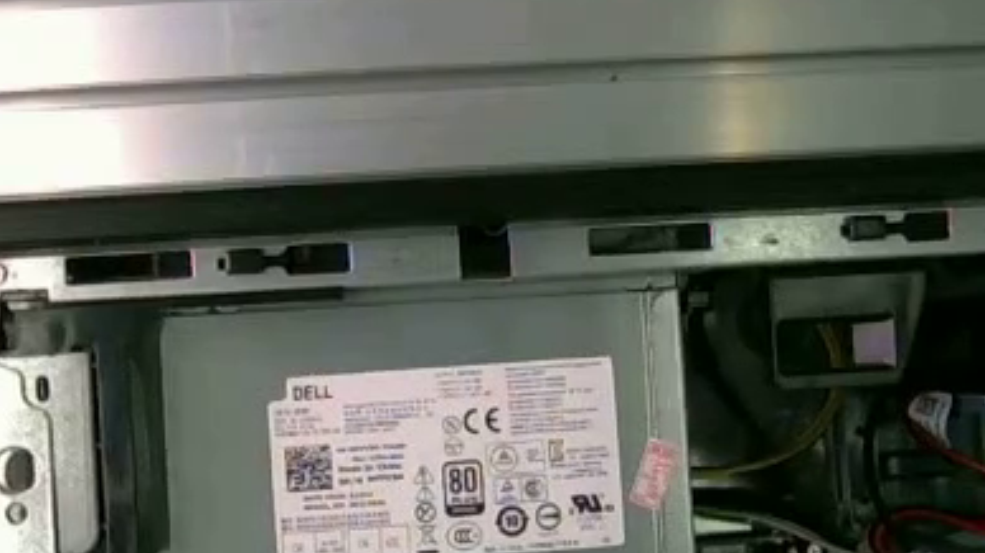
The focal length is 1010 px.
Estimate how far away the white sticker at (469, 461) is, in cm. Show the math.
Actual size ≈ 7.7 cm
Endpoints: (272, 475), (619, 451)
Size in the image = √((619 − 272)² + (475 − 451)²) = 348 px
Depth = focal length × actual size ÷ size in the image = 1010 × 7.7 ÷ 348 = 22.3 cm
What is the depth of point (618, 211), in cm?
21.5
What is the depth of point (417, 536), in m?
0.22
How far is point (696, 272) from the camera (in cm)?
22.5
